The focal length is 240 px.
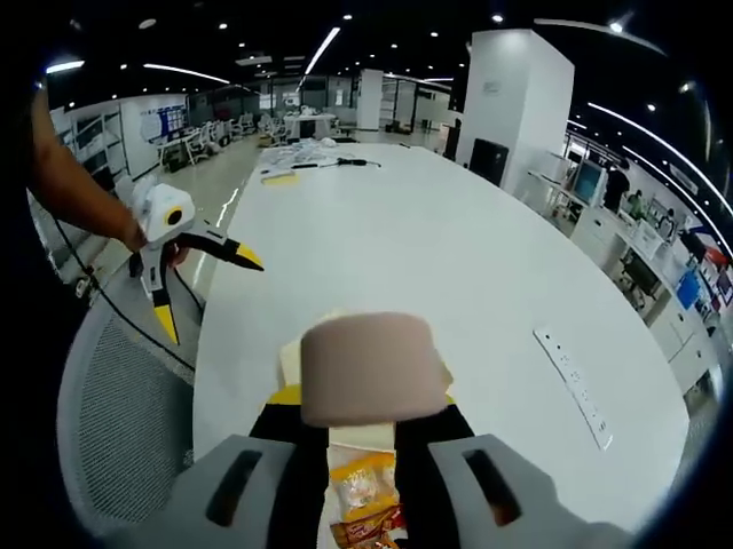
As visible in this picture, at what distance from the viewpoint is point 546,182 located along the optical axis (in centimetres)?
174.9

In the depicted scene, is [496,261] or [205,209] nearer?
[496,261]

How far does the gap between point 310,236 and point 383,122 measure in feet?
23.020

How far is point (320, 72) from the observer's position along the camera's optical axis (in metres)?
4.965

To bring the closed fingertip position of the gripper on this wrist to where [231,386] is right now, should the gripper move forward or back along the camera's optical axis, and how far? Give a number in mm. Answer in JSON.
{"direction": "forward", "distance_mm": 144}

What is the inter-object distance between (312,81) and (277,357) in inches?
298.01

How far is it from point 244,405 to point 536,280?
0.654m

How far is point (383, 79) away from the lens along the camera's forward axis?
16.685 feet

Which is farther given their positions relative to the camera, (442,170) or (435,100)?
(435,100)

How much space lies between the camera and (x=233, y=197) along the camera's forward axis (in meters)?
2.744

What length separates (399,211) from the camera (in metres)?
0.696

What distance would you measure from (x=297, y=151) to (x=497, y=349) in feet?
4.033

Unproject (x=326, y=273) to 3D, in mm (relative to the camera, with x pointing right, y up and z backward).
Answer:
(-70, 6, -459)

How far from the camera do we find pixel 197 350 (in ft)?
1.053

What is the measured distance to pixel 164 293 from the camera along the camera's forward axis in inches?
8.52

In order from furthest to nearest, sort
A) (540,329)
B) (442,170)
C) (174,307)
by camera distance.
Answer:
1. (442,170)
2. (540,329)
3. (174,307)

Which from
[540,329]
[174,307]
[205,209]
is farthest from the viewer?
[205,209]

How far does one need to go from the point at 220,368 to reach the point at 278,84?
7.687 meters

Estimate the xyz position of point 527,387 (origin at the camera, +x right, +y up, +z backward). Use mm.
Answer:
(259, -174, -288)

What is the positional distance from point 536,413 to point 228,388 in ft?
1.474

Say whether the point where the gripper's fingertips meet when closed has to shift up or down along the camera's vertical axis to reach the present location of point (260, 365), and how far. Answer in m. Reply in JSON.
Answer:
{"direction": "down", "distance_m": 0.070}

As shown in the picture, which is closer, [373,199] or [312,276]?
[312,276]

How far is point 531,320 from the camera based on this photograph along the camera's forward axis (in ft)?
1.296

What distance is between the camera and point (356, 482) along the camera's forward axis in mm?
185

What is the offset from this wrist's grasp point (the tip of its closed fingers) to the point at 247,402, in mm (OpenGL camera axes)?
(-162, -108, -131)

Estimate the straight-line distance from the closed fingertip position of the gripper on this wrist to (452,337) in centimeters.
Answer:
27.5

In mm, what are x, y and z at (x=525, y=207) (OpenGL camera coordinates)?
(742, 319, -899)
